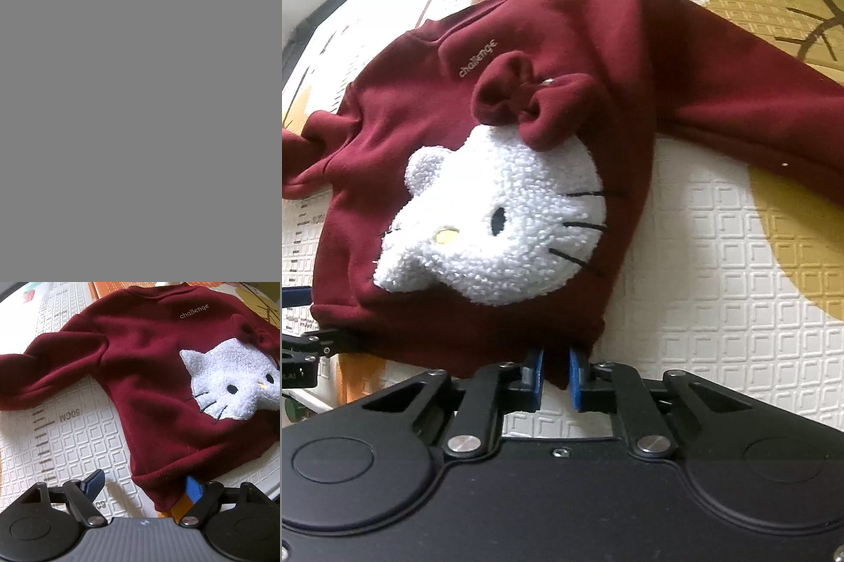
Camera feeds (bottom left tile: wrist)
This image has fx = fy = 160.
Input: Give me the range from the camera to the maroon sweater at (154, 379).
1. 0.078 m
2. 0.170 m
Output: 2.
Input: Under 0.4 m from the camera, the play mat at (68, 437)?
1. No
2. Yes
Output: 2.
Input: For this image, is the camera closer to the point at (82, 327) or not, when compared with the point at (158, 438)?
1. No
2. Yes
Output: 1.
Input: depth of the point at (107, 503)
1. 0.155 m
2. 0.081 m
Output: 1.
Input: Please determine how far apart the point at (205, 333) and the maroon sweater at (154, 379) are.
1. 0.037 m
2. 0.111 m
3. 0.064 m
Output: 2.
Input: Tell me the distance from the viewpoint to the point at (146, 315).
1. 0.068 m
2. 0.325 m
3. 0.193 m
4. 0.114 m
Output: 3.
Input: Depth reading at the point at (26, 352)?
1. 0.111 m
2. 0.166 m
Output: 2.
